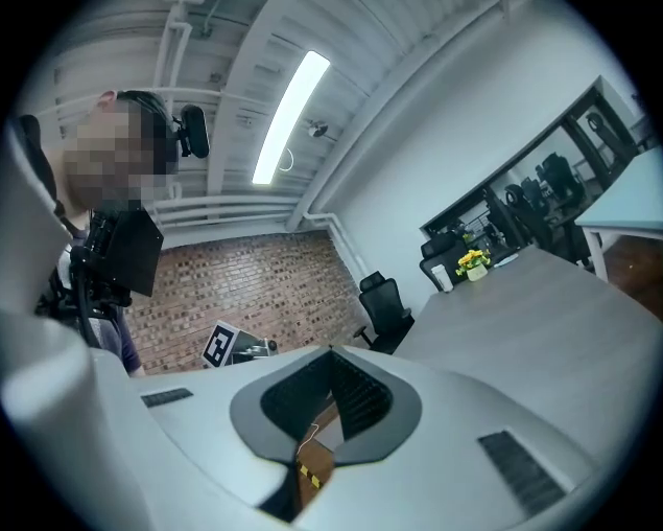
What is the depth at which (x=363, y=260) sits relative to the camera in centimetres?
239.9

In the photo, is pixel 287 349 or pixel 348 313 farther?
pixel 348 313

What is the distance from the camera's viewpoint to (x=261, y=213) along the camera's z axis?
1948 millimetres

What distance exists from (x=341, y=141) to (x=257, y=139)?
36.20 inches

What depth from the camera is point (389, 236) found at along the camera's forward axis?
6.625 feet

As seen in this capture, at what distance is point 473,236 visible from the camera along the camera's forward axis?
153.0 centimetres

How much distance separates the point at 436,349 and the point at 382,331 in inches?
52.86

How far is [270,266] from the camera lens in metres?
1.935

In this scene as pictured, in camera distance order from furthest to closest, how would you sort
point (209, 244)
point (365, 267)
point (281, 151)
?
point (365, 267), point (209, 244), point (281, 151)

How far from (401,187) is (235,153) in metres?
1.994

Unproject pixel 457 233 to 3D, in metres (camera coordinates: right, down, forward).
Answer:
(1.603, -0.402, 1.660)

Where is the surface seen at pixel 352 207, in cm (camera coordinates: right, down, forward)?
(32.4, -90.2, 234.7)

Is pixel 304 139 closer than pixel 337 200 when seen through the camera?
Yes

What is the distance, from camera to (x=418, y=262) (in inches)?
71.48

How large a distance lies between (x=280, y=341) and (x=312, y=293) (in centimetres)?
75.3

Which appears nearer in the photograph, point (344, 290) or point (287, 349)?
point (287, 349)

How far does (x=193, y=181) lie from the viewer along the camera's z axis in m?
1.319

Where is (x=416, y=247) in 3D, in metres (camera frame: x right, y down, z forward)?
(1.043, -0.224, 1.796)

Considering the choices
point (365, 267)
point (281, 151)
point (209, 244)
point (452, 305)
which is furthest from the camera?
point (365, 267)

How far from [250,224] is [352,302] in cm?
189.5

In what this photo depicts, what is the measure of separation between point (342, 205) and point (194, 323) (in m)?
2.492

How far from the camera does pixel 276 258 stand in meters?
2.027

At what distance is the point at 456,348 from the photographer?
1.333ft
